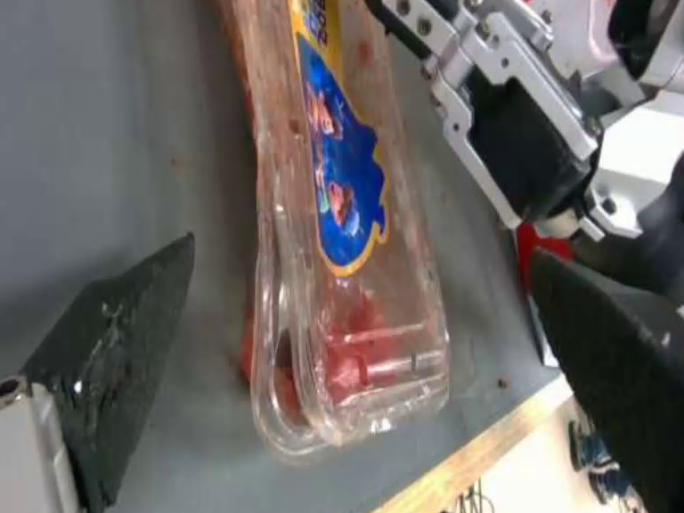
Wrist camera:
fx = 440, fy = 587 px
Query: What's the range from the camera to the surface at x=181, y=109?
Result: Approximately 160 mm
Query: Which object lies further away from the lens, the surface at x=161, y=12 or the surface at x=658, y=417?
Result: The surface at x=161, y=12
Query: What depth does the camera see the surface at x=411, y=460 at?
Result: Approximately 204 mm
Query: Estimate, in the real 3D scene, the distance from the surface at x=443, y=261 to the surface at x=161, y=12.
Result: Approximately 194 mm
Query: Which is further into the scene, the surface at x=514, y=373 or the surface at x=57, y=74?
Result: The surface at x=514, y=373
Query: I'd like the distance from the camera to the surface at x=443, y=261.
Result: Approximately 283 mm
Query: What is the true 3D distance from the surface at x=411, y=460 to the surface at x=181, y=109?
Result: Approximately 153 mm
